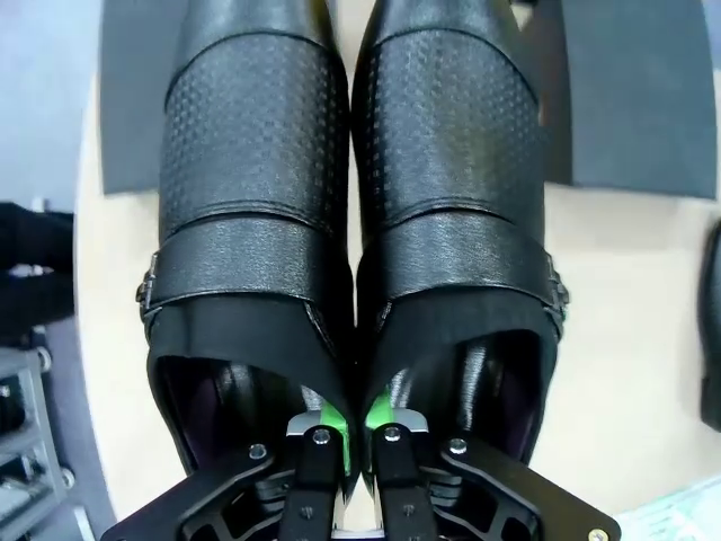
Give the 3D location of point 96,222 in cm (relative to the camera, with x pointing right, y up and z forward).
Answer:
(-27.2, 5.6, 35.9)

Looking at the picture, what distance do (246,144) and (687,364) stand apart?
20.95 inches

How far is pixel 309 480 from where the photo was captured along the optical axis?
0.287ft

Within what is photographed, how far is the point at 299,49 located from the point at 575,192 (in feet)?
1.13

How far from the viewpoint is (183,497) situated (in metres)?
0.08

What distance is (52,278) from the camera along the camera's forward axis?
100.9 centimetres

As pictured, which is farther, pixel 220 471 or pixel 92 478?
pixel 92 478

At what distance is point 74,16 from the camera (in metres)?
1.16

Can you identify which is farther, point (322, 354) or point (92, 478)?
point (92, 478)

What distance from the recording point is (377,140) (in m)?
0.13

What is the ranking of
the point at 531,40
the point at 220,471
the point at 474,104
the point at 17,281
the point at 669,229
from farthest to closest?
the point at 17,281 → the point at 669,229 → the point at 531,40 → the point at 474,104 → the point at 220,471

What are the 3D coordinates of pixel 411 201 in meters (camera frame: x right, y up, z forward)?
(0.016, 0.023, 0.121)

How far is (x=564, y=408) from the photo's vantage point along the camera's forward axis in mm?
375

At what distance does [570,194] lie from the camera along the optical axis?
14.68 inches

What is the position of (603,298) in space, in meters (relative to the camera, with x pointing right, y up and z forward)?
(0.254, -0.022, 0.376)

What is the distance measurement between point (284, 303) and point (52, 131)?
1.68m

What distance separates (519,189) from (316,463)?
101 mm

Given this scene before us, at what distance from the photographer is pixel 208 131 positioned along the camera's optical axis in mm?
120

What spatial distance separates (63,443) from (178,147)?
5.890ft

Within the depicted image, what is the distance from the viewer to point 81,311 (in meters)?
0.36

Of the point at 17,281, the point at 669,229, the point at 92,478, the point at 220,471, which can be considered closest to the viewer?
the point at 220,471

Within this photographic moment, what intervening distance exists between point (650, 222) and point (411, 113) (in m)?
0.40

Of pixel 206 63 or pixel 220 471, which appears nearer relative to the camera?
pixel 220 471
